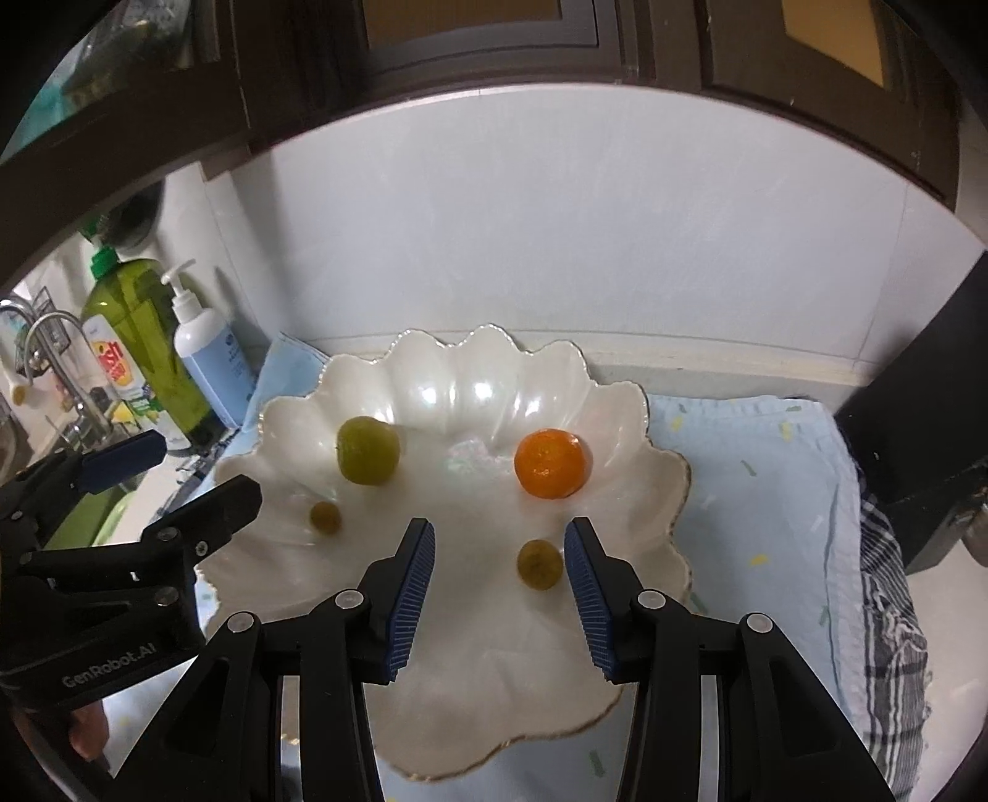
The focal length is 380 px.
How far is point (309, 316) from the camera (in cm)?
30.6
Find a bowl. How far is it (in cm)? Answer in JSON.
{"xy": [499, 669], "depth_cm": 16.2}
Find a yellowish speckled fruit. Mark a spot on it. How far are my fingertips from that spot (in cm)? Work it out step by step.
Where the fingertips would meet: at (502, 528), depth ≈ 12.9 cm
Yellowish speckled fruit: at (368, 449), depth ≈ 23.9 cm
Ahead = object depth - fingertip depth = 23.9 - 12.9 = 11.0 cm
Right of the fingertips ≈ -8.7 cm
Down from the fingertips ≈ -2.0 cm
Total distance = √(ahead² + right² + down²) = √(11.0² + (-8.7)² + (-2.0)²) = 14.2 cm
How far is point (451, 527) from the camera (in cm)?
23.7
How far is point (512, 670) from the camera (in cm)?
15.9
